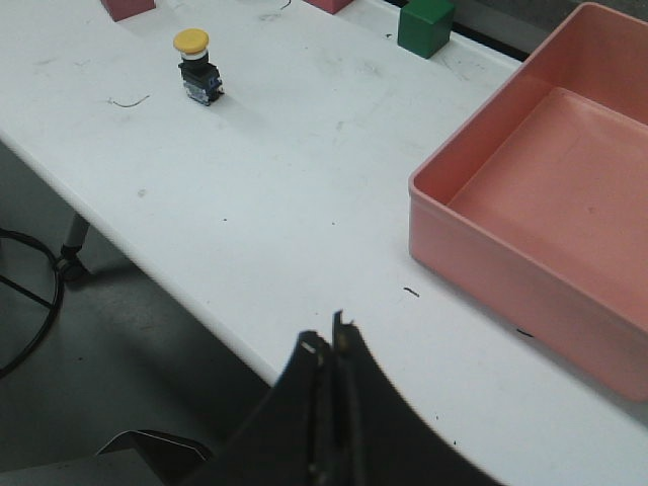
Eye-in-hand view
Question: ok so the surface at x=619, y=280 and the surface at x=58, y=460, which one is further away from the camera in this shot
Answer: The surface at x=58, y=460.

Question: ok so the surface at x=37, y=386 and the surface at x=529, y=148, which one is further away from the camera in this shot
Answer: The surface at x=37, y=386.

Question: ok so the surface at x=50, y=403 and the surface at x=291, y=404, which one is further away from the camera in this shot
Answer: The surface at x=50, y=403.

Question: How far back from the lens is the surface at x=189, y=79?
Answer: Approximately 56.4 centimeters.

